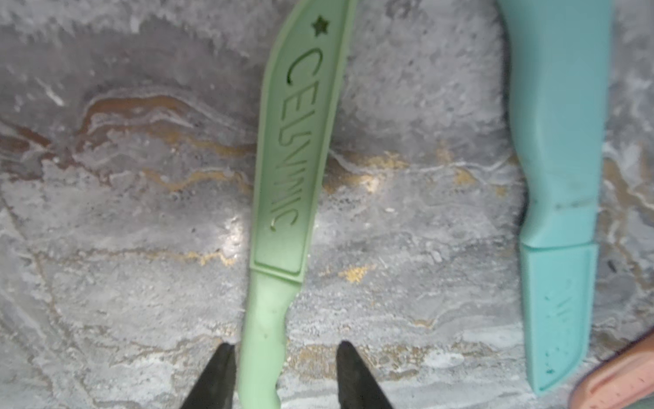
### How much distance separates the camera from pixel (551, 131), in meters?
about 0.081 meters

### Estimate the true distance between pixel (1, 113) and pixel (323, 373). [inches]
about 5.9 inches

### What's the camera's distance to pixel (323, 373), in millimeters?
about 142 millimeters

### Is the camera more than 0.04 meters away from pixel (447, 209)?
yes

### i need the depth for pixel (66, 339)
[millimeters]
about 118 millimeters

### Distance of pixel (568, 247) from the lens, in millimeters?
about 102 millimeters

